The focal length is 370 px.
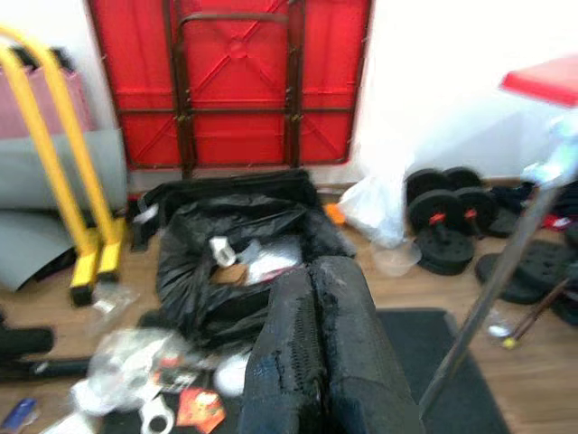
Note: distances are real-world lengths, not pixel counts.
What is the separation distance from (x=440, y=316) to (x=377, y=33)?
0.982 metres

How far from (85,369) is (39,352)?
18.1cm

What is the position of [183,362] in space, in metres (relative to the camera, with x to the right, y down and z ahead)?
(-0.285, 0.369, 0.928)

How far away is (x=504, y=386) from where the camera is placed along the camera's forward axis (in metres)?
0.970

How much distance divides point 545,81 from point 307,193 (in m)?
0.676

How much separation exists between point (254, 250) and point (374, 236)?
1.699 ft

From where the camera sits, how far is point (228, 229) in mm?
1120

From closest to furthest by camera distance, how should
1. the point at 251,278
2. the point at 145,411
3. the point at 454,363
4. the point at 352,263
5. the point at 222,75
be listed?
the point at 352,263 → the point at 454,363 → the point at 145,411 → the point at 251,278 → the point at 222,75

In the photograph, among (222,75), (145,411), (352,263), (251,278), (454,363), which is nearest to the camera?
(352,263)

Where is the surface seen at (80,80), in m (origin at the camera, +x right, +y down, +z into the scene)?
(-0.732, -0.465, 1.232)

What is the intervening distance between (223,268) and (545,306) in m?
0.949

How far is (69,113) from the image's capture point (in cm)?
98.4

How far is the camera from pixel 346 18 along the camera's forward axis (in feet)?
3.867

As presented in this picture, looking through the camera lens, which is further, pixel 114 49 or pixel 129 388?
pixel 114 49

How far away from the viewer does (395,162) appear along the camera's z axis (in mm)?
1390

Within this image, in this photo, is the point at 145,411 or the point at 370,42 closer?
the point at 145,411

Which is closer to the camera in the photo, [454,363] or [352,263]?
[352,263]

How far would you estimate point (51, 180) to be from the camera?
40.57 inches

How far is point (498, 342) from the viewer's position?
108.2 centimetres

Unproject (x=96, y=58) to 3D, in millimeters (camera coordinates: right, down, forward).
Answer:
(-664, -529, 1203)

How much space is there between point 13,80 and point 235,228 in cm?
66.6

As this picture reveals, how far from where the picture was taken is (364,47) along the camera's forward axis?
1.236m

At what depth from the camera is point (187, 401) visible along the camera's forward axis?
2.848 ft
